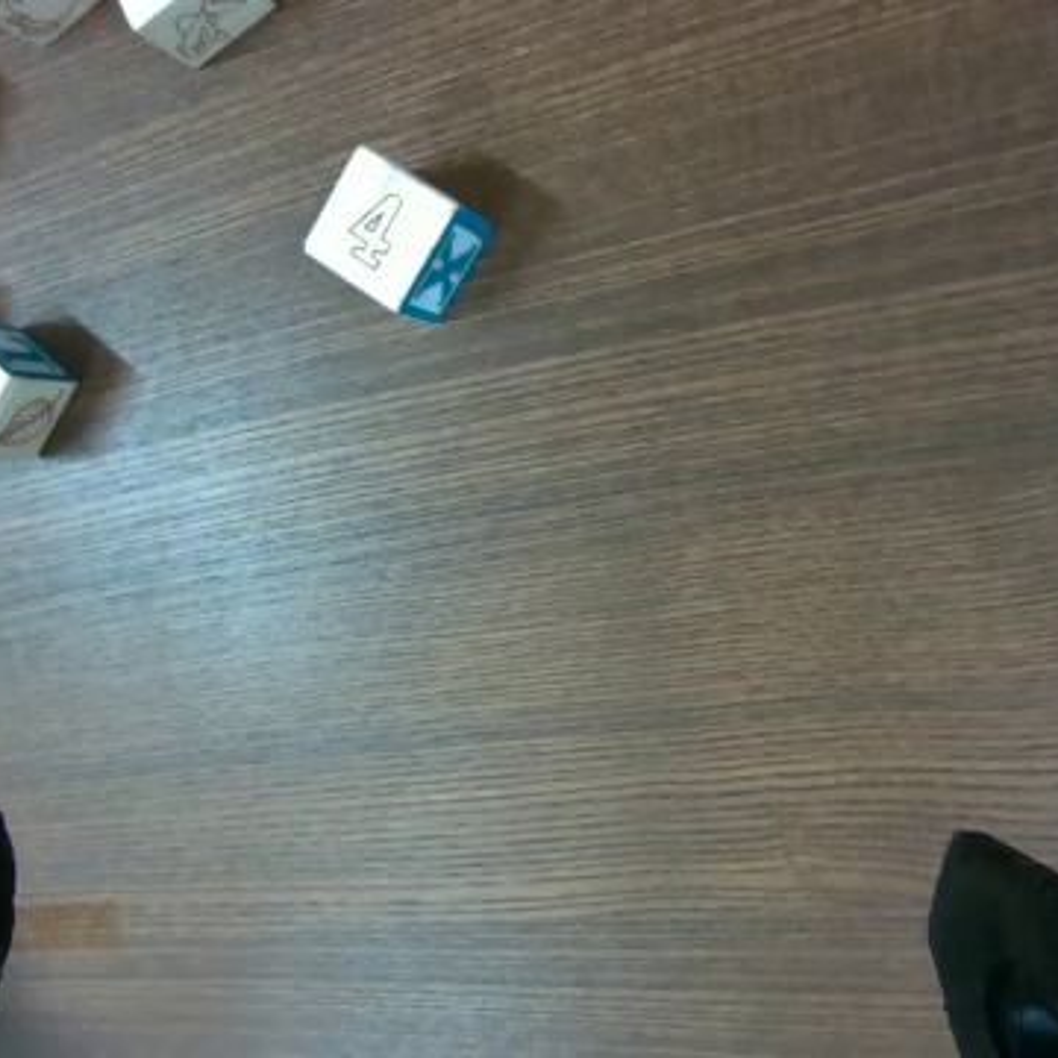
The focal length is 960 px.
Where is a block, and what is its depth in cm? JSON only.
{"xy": [401, 239], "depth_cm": 22.9}
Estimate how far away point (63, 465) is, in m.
0.30
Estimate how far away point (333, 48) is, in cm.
26.2
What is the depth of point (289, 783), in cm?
28.5
